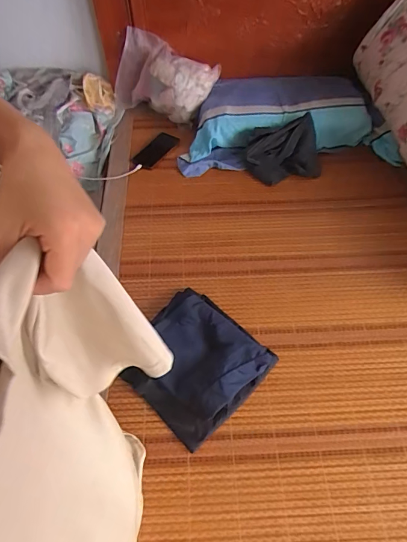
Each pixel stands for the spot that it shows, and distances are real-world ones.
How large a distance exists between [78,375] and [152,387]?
35.1 centimetres

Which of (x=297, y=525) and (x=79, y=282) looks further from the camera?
(x=297, y=525)

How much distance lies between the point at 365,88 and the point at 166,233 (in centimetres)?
82.3

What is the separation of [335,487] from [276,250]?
0.53m

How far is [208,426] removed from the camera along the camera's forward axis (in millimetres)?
695

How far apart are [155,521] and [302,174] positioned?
0.94 metres

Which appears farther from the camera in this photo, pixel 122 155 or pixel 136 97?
pixel 136 97

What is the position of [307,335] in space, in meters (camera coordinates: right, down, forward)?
(0.232, 0.144, 0.827)

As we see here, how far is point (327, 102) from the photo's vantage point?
114.8 centimetres

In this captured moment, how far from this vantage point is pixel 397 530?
61.9 centimetres

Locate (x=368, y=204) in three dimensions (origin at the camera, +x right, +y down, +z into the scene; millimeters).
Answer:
(466, -189, 1052)

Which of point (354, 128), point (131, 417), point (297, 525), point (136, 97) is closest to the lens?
point (297, 525)

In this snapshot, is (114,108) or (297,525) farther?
(114,108)

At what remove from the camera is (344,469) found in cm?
67.1

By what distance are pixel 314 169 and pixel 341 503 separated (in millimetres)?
859

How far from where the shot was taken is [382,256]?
3.098 feet

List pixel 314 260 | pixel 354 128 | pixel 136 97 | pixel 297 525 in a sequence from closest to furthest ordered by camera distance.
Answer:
pixel 297 525 → pixel 314 260 → pixel 354 128 → pixel 136 97

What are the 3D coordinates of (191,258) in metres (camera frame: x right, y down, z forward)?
(-0.030, -0.033, 0.947)

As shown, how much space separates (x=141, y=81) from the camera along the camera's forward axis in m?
1.25

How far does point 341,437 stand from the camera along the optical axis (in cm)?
70.3

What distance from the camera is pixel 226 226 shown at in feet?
3.31

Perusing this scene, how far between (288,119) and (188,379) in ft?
2.79

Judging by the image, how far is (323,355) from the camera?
80.1 cm
